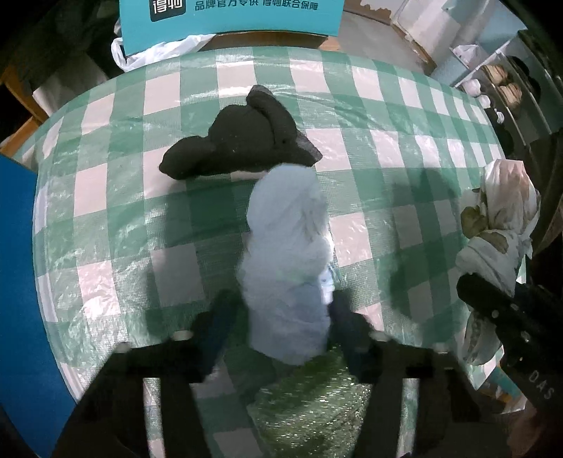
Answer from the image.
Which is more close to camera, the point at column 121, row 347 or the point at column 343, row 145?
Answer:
The point at column 121, row 347, by the look of it.
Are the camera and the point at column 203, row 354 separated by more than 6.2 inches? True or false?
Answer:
false
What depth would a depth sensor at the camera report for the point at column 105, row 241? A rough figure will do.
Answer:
Maybe 4 inches.
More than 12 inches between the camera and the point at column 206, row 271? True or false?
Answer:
false
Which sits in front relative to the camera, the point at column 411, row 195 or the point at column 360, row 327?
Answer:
It looks like the point at column 360, row 327 is nearer.
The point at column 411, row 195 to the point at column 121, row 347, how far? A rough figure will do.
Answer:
Approximately 9 inches.
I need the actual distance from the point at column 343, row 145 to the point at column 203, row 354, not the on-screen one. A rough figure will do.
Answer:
Close to 6 inches.
